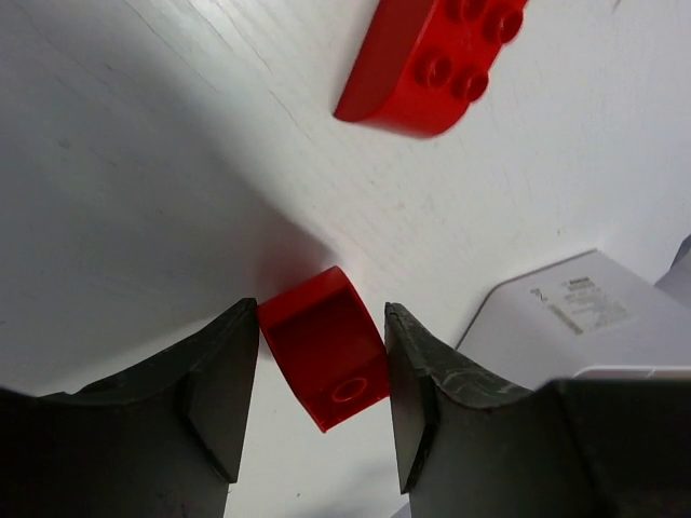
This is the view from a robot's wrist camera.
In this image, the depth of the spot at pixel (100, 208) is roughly 105 mm.
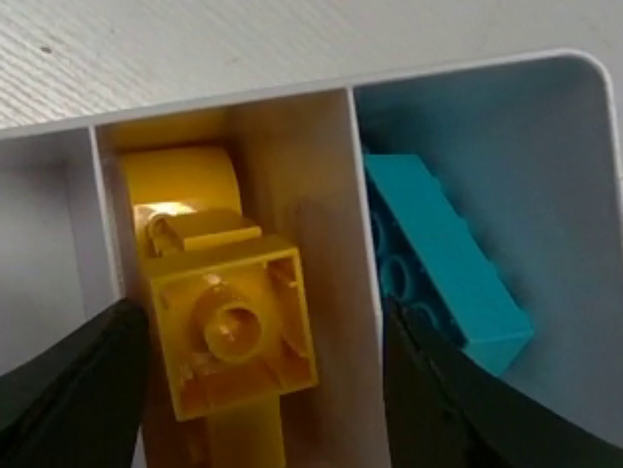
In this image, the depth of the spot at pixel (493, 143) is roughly 192 mm.
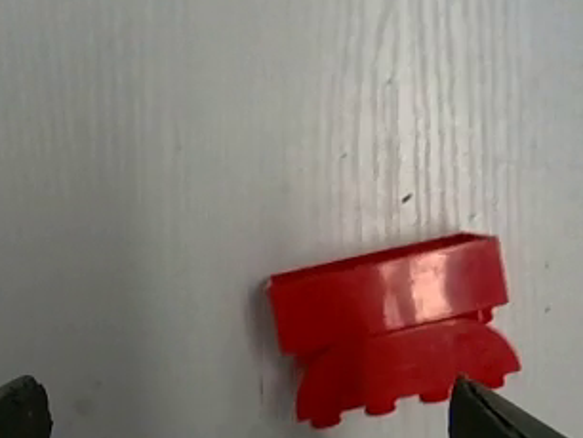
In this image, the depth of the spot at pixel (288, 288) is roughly 200 mm.
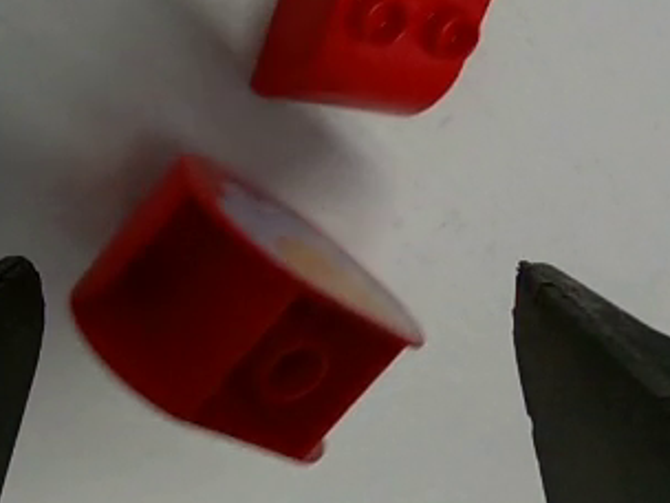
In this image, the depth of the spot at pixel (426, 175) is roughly 199 mm.
